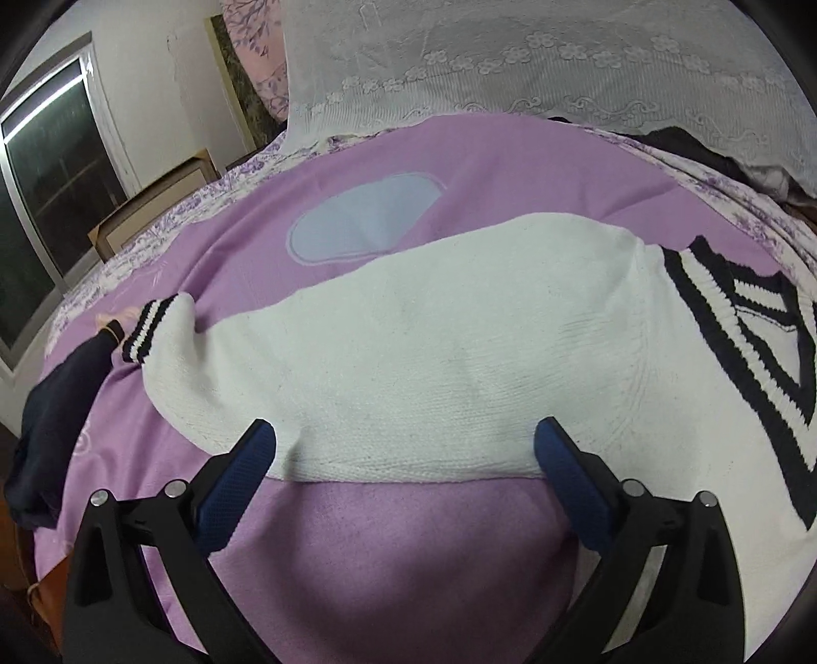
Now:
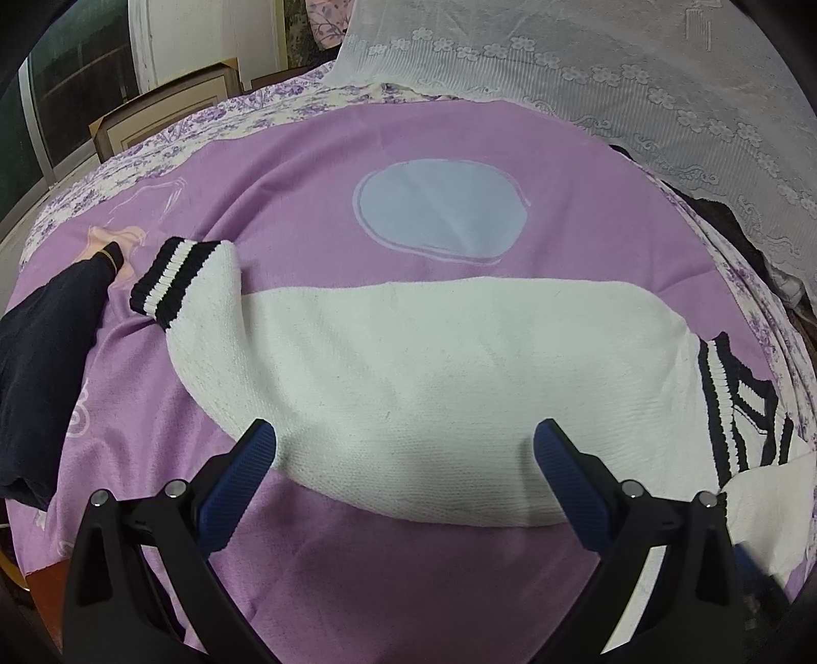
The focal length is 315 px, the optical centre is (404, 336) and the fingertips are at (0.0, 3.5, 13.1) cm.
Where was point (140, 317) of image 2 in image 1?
[128, 364]
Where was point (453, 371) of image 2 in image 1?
[347, 340]
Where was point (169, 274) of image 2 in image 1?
[146, 327]
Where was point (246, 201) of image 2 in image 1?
[204, 264]
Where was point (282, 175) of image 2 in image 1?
[232, 236]
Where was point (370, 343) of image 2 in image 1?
[278, 339]
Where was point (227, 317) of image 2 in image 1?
[179, 344]
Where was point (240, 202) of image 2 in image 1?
[198, 266]
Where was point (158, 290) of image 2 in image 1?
[138, 340]
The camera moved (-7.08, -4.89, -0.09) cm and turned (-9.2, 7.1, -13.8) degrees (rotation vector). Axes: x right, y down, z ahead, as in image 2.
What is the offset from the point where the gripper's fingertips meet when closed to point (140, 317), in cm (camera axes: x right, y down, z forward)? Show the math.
Match in image 1: (128, 364)
Lens distortion: too large to triangulate
Depth by eye ~ 15.3 cm
Right of the camera ~ -17.5 cm
Down from the camera ~ -1.2 cm
From the fingertips = (right, down, depth) - fingertips = (-17.5, -1.2, 15.3) - (0.0, 3.5, 13.1) = (-17.5, -4.7, 2.2) cm
If I closed now, would that point be between the fingertips? no
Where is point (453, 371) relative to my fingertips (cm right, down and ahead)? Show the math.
Match in image 1: (347, 340)
Lens distortion: small
Without the rotation = (347, 340) rotated by (9.2, -7.1, 13.8) degrees = (312, 270)
Parallax in x = 312 - 453 = -141 px
Pixels from centre = 312 - 404 = -92 px
Depth = (focal length * move right - pixels from centre * move ahead) / parallax = (315 * (-7.08) - (-92) * (-0.09)) / (-141) = (-2230.2 - 8.28) / (-141) = -2238.48 / (-141) = 15.9 cm
Right of the camera = (x - centre x) * depth / focal length = (453 - 404) * 15.9 / 315 = 2.5 cm
Down from the camera = (y - centre y) * depth / focal length = (371 - 336) * 15.9 / 315 = 1.8 cm
From the fingertips = (right, down, depth) - fingertips = (2.5, 1.8, 15.9) - (0.0, 3.5, 13.1) = (2.5, -1.7, 2.8) cm
If I closed now, would that point be between the fingertips? no
